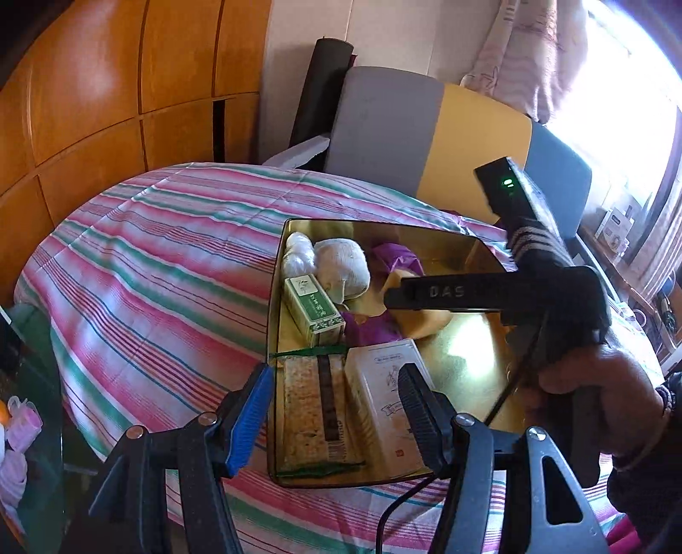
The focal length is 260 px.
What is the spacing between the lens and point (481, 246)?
0.328 meters

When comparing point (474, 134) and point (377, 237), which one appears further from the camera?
point (474, 134)

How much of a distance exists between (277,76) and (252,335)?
1.369 metres

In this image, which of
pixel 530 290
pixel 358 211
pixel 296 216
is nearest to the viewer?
pixel 530 290

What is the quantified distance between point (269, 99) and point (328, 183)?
1.041 metres

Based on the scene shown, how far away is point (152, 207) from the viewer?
0.396 meters

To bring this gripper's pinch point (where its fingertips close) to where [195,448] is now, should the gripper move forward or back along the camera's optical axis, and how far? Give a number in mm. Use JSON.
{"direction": "back", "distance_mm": 71}

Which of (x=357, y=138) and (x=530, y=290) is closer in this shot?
(x=530, y=290)

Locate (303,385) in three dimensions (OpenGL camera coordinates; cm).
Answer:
(-2.4, -6.6, -18.8)

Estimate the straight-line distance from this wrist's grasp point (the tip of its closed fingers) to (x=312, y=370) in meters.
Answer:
0.073

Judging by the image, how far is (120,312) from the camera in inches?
9.04

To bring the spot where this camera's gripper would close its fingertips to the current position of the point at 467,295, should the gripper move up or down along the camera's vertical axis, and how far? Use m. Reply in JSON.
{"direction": "up", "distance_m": 0.036}

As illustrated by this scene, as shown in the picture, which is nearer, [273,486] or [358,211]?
[273,486]

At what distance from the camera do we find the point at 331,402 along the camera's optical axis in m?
0.179

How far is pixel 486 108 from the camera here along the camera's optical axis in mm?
660

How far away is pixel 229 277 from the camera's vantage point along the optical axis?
0.293 m

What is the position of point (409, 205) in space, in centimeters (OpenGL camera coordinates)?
(14.8, 18.4, -48.1)

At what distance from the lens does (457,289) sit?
14.1cm

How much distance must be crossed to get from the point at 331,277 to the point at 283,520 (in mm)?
219

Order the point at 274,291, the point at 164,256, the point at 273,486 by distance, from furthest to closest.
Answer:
the point at 164,256
the point at 274,291
the point at 273,486

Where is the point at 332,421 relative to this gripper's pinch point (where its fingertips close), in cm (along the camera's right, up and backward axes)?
(-0.1, -5.1, -3.7)

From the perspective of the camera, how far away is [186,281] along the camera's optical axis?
0.280m

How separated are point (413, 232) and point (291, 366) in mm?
234

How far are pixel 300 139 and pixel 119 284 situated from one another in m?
0.984

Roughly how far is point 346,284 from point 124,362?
0.792ft

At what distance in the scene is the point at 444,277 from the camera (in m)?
0.149

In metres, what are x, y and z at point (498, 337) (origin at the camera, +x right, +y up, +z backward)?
(0.201, -0.049, -0.276)
